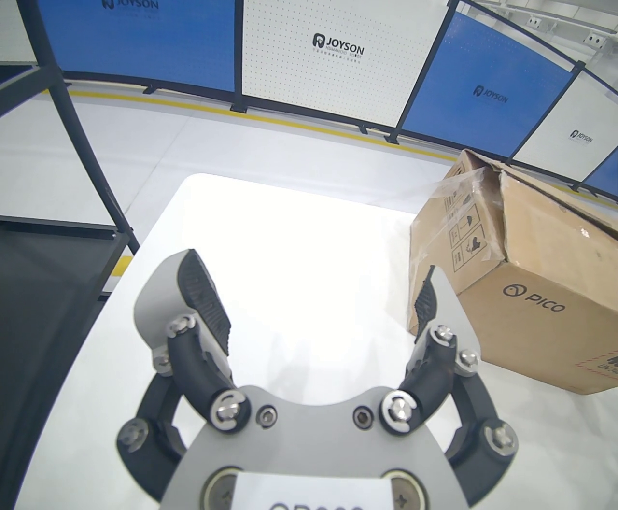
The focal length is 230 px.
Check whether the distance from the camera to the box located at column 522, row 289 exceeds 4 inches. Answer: yes
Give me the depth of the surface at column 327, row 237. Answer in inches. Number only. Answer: 15.2
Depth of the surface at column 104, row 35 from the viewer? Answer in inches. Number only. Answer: 56.2
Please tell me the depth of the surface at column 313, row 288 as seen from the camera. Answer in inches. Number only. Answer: 12.6
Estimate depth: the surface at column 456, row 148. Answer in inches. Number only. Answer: 95.7
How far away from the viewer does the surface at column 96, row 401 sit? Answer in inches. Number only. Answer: 7.7
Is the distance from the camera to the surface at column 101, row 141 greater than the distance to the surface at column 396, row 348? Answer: yes
